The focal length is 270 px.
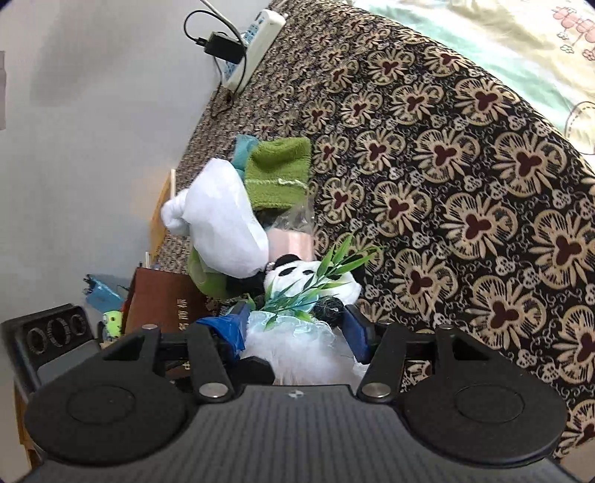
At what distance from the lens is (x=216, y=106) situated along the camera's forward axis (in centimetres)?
55.5

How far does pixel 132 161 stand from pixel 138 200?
16.2 centimetres

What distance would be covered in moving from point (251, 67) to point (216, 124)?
0.493 feet

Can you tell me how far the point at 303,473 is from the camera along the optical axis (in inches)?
1.31

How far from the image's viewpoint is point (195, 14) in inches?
17.96

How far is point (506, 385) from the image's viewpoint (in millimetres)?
45

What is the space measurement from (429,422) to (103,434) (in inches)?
2.50

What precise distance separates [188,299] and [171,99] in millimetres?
548

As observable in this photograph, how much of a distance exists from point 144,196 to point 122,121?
0.958 ft

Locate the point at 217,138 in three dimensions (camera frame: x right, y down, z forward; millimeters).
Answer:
(-154, -197, 486)

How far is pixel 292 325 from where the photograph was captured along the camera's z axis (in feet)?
0.468

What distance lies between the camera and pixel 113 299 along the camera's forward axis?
1051 mm

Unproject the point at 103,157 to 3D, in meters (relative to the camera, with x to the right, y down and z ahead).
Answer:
(-0.596, -0.257, 0.665)

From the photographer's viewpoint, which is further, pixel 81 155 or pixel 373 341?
pixel 81 155

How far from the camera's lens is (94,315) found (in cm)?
120.9

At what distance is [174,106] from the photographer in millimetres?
638

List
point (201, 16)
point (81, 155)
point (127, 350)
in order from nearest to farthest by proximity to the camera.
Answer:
point (127, 350) < point (201, 16) < point (81, 155)

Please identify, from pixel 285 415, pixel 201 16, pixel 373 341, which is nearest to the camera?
pixel 285 415

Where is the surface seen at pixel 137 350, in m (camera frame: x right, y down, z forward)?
(-0.050, 0.034, 0.071)

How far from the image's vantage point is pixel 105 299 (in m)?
1.059

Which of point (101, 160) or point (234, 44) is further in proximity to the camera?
point (101, 160)

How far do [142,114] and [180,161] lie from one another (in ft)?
0.613

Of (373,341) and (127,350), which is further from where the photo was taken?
(373,341)
